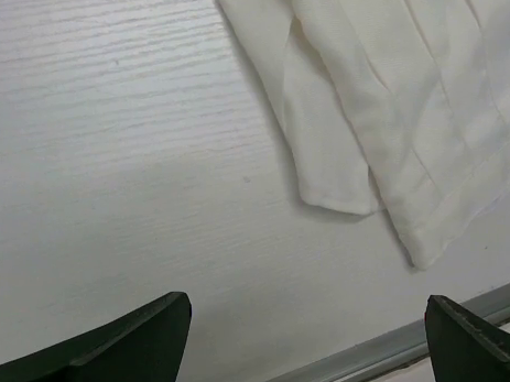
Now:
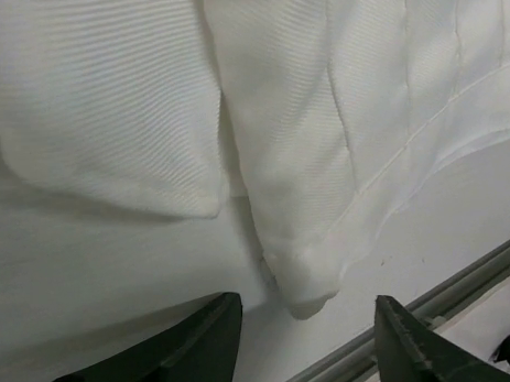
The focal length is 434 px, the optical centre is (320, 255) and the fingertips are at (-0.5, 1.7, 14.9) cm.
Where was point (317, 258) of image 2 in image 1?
[425, 235]
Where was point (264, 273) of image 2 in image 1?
[401, 246]
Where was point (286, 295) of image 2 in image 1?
[412, 257]
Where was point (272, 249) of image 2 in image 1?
[403, 233]
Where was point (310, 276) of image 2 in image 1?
[423, 246]
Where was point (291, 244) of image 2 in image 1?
[408, 228]
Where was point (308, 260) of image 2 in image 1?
[420, 236]
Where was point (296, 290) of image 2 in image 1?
[417, 254]
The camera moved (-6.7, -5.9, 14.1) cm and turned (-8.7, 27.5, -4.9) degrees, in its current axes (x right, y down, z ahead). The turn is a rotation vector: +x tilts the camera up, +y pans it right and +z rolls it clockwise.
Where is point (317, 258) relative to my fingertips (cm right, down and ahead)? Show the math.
In image 1: (425, 235)
Lens distortion: small
Without the rotation = (425, 235) rotated by (8.7, -27.5, 4.9) degrees = (217, 167)
Shift in x = 217 − 317 = -100 px
Pixels from centre = 217 − 320 = -103 px
Depth = (focal length × move right − pixels from centre × move ahead) ÷ shift = (434 × (-6.7) − (-103) × 14.1) ÷ (-100) = (-2907.8 − (-1452.3)) ÷ (-100) = -1455.5 ÷ (-100) = 14.6 cm
Right of the camera = (x − centre x) × depth ÷ focal length = (317 − 320) × 14.6 ÷ 434 = -0.1 cm
Down from the camera = (y − centre y) × depth ÷ focal length = (258 − 255) × 14.6 ÷ 434 = 0.1 cm
From the fingertips = (right, down, depth) − fingertips = (-0.1, 0.1, 14.6) − (-0.5, 1.7, 14.9) = (0.4, -1.6, -0.3) cm
If I closed now, would that point be between the fingertips? maybe
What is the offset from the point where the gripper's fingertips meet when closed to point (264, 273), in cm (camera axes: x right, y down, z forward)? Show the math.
In image 1: (401, 246)
Lens distortion: small
Without the rotation = (401, 246) rotated by (8.7, -27.5, 4.9) degrees = (191, 175)
Shift in y = 175 − 273 = -98 px
Pixels from centre = 175 − 255 = -80 px
Depth = (focal length × move down − pixels from centre × move ahead) ÷ shift = (434 × (-5.9) − (-80) × 14.1) ÷ (-98) = (-2560.6 − (-1128)) ÷ (-98) = -1432.6 ÷ (-98) = 14.6 cm
Right of the camera = (x − centre x) × depth ÷ focal length = (264 − 320) × 14.6 ÷ 434 = -1.9 cm
Down from the camera = (y − centre y) × depth ÷ focal length = (273 − 255) × 14.6 ÷ 434 = 0.6 cm
From the fingertips = (right, down, depth) − fingertips = (-1.9, 0.6, 14.6) − (-0.5, 1.7, 14.9) = (-1.4, -1.1, -0.3) cm
If I closed now, would that point be between the fingertips? maybe
